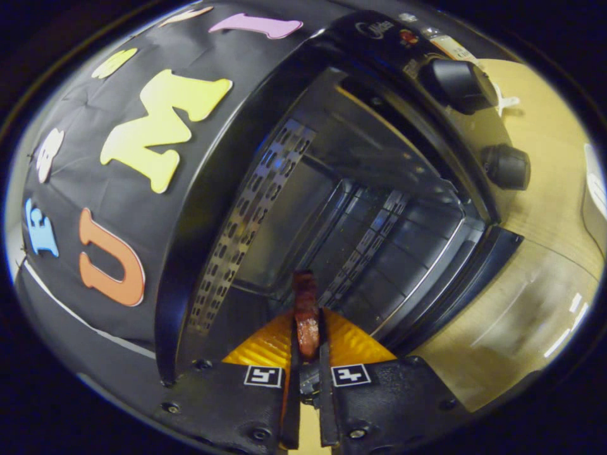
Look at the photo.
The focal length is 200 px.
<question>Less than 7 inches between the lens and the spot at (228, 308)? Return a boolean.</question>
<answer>False</answer>
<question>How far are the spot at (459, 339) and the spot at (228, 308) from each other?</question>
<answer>10.3 inches.</answer>
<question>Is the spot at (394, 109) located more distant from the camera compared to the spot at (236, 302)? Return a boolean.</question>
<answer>False</answer>
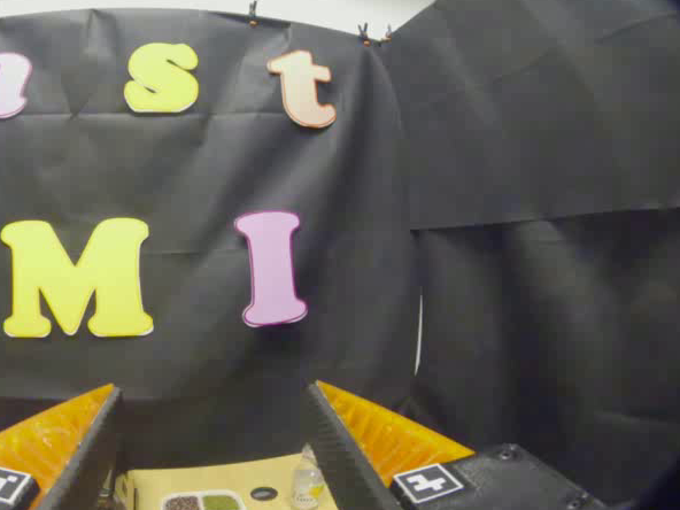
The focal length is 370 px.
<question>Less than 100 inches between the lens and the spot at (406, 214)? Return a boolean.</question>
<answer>True</answer>
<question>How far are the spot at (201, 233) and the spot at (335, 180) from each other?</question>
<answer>14.9 inches.</answer>
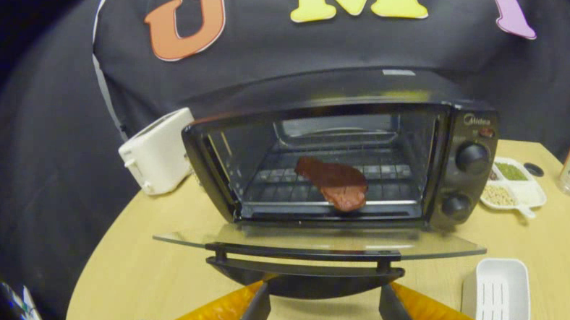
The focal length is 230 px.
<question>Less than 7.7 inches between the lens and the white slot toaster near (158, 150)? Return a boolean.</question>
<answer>False</answer>
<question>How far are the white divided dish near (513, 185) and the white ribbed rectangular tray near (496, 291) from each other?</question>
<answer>9.5 inches.</answer>
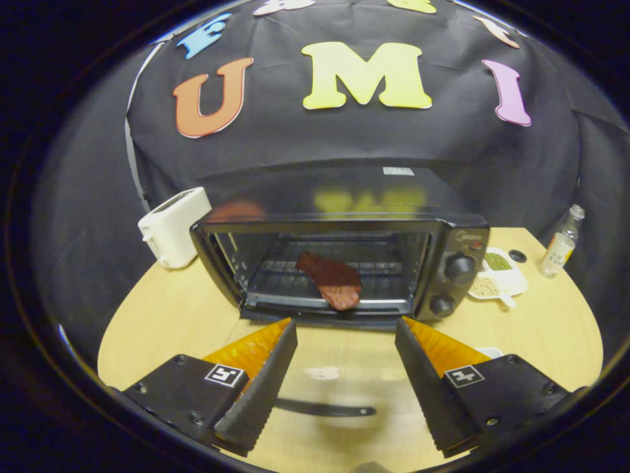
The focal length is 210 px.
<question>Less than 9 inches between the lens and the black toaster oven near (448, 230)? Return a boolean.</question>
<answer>True</answer>
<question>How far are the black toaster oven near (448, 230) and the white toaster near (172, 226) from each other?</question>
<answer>21.0 inches.</answer>
